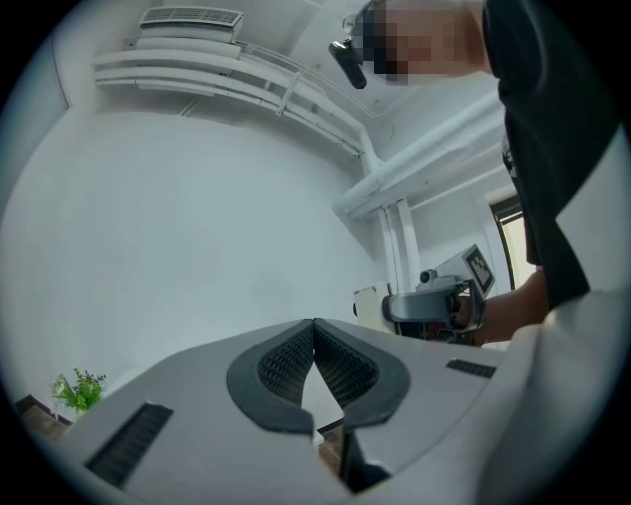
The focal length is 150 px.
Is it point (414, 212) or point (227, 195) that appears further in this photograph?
point (414, 212)

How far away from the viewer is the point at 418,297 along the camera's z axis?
12.1 cm

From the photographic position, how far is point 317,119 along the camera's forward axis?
44.19 inches

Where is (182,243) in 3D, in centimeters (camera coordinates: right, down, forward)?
(-76.3, -5.1, 70.0)

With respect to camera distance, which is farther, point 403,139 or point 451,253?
point 403,139

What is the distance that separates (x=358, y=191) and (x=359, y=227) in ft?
1.513

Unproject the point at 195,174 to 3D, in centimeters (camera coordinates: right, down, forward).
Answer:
(-82.5, -53.8, 80.7)

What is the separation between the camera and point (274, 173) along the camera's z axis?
1147 millimetres

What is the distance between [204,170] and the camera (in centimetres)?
84.4

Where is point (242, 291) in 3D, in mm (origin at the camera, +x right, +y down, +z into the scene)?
(-437, 235, 839)

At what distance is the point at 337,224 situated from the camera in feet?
4.553

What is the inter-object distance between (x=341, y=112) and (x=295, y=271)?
4.819 ft

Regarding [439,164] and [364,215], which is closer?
[439,164]

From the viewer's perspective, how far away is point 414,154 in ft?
2.587

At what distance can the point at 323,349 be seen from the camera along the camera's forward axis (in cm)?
9.2

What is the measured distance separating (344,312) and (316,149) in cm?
171.2

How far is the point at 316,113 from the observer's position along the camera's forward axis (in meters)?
1.200

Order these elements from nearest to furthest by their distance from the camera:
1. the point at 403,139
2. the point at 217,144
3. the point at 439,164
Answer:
the point at 439,164 < the point at 217,144 < the point at 403,139

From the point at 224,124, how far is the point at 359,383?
1744 millimetres

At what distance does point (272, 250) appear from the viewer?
3.278 ft

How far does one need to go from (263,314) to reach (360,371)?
0.936m

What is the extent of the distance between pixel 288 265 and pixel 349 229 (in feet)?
2.442

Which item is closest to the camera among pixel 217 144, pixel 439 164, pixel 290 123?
pixel 439 164
